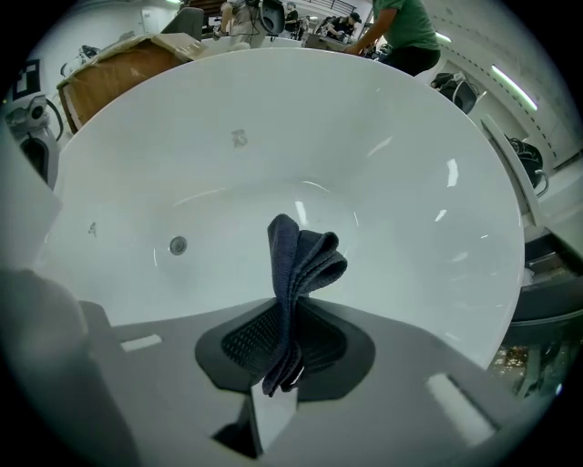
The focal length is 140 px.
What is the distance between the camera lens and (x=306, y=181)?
58.4cm

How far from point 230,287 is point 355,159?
2.142ft

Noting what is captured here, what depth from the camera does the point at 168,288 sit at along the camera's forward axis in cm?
35.8

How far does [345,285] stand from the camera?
0.405m

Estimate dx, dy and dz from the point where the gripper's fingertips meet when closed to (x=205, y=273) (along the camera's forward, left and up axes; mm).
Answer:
(301, 276, -89)

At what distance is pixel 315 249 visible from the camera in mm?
109

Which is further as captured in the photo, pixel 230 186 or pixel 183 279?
pixel 230 186

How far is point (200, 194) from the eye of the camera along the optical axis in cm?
46.1

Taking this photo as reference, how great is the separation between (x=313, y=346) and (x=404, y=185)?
53.5 centimetres

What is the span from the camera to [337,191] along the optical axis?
1.880ft

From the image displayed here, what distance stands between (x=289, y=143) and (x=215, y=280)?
20.90 inches

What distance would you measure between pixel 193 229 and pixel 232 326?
0.512 metres

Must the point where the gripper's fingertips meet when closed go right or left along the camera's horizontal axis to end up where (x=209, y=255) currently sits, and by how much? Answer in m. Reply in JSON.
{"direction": "left", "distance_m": 0.272}

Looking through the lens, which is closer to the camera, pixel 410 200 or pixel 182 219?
pixel 410 200

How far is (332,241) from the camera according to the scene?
112 mm

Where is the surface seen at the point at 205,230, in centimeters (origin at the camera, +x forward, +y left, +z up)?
(45.9, 31.0, 0.1)

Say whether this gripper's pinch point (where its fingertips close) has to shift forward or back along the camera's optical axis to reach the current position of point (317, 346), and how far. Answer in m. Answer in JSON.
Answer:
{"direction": "back", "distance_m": 0.032}

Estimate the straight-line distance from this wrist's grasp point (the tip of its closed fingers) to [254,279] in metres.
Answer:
0.345

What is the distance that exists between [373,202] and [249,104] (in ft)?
1.722

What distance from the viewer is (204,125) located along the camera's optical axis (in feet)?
0.968

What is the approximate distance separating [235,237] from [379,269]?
49.9 centimetres

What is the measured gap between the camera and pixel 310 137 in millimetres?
442

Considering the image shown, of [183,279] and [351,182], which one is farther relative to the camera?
[351,182]

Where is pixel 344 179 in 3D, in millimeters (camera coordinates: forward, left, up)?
(546, -233, 219)

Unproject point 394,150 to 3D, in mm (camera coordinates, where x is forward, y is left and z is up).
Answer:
(383, -376, 290)
